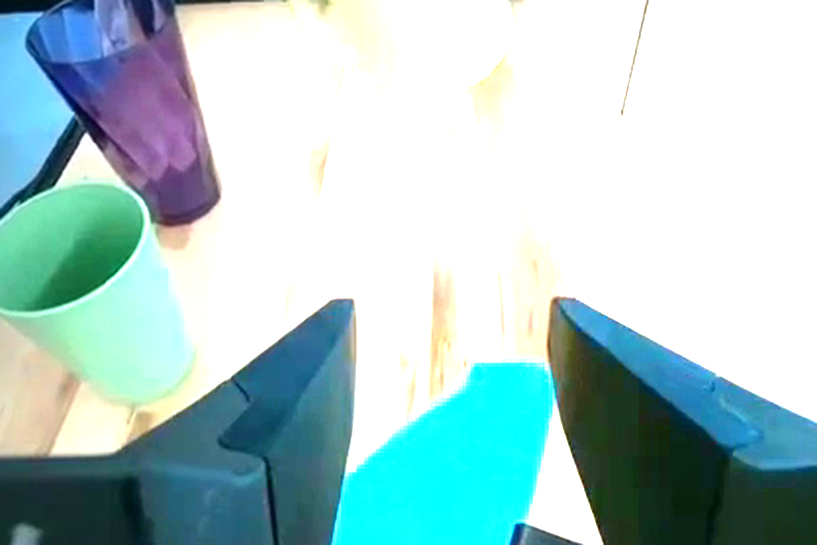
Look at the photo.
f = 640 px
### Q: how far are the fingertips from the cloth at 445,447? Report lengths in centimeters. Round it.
About 23 centimetres

